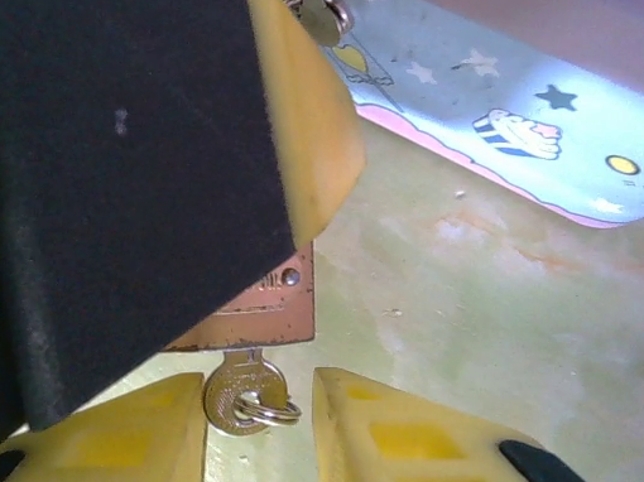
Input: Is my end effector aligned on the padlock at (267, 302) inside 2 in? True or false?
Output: true
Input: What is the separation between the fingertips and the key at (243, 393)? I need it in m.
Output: 0.005 m
